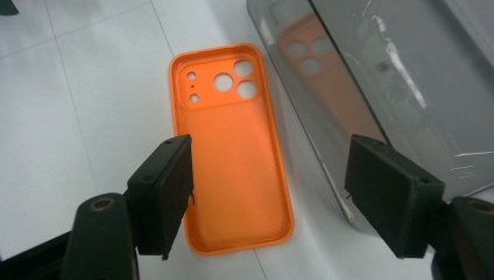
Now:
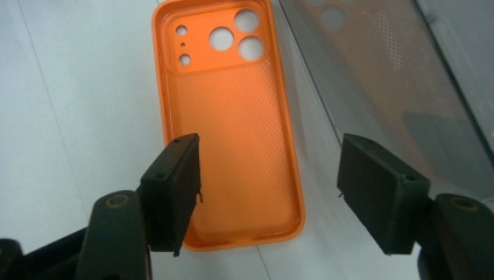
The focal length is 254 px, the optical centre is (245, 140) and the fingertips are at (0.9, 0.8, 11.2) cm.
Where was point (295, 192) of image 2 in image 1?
[285, 203]
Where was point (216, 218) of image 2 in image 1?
[218, 226]
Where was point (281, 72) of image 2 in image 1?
[271, 108]
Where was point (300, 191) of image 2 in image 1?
[288, 202]
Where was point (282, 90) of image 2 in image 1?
[272, 121]
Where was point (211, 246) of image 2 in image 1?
[215, 251]
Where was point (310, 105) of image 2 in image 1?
[296, 136]
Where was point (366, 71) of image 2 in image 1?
[339, 107]
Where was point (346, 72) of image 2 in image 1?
[323, 108]
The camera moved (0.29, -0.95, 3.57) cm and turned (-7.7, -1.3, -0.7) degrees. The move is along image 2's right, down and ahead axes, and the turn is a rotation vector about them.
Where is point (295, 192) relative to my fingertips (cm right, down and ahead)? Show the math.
Match in image 1: (285, 203)
Lens distortion: small
Without the rotation = (285, 203) rotated by (7.7, 1.3, 0.7) degrees = (289, 168)
Parallax in y = 168 − 192 = -24 px
Pixels from centre = 168 − 140 = 28 px
Depth = (focal length × move down − pixels from centre × move ahead) / parallax = (254 × (-0.95) − 28 × 3.57) / (-24) = (-241.3 − 99.96) / (-24) = -341.26 / (-24) = 14.2 cm
Right of the camera = (x − centre x) × depth / focal length = (295 − 245) × 14.2 / 254 = 2.8 cm
Down from the camera = (y − centre y) × depth / focal length = (192 − 140) × 14.2 / 254 = 2.9 cm
Offset = (right, down, depth) − fingertips = (2.8, 2.9, 14.2) − (0.9, 0.8, 11.2) = (1.9, 2.1, 3.0) cm
Between the fingers? no
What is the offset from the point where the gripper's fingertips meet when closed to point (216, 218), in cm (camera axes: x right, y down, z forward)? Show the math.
Match in image 1: (218, 226)
Lens distortion: small
Without the rotation = (218, 226) rotated by (7.7, 1.3, 0.7) degrees = (224, 189)
Parallax in y = 189 − 218 = -29 px
Pixels from centre = 189 − 140 = 49 px
Depth = (focal length × move down − pixels from centre × move ahead) / parallax = (254 × (-0.95) − 49 × 3.57) / (-29) = (-241.3 − 174.93) / (-29) = -416.23 / (-29) = 14.4 cm
Right of the camera = (x − centre x) × depth / focal length = (216 − 245) × 14.4 / 254 = -1.6 cm
Down from the camera = (y − centre y) × depth / focal length = (218 − 140) × 14.4 / 254 = 4.4 cm
Offset = (right, down, depth) − fingertips = (-1.6, 4.4, 14.4) − (0.9, 0.8, 11.2) = (-2.5, 3.6, 3.2) cm
Between the fingers? no
